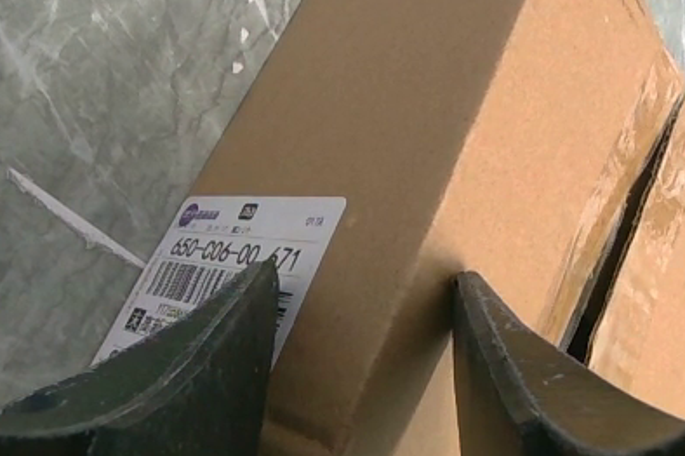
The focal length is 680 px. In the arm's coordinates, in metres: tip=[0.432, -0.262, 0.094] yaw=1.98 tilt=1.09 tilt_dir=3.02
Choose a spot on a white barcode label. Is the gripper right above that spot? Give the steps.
White barcode label: at (223, 234)
Going straight down, the gripper lands at: (361, 283)
Error right in the picture: about -0.003 m
Error up in the picture: about 0.009 m
Picture right, in the arm's axes = (cos(yaw), sin(yaw)) = (cos(1.98), sin(1.98)) = (-0.398, 0.917)
Picture up, in the arm's axes = (-sin(yaw), cos(yaw)) = (-0.917, -0.398)
Move = error right * picture right + error up * picture up = -0.003 * (-0.398, 0.917) + 0.009 * (-0.917, -0.398) = (-0.007, -0.006) m
New position = tip + move = (0.432, -0.262) + (-0.007, -0.006) = (0.425, -0.268) m
Distance to move = sqrt((-0.007)^2 + (-0.006)^2) = 0.009 m
Lined up (within 0.02 m)? 0.009 < 0.02, so yes
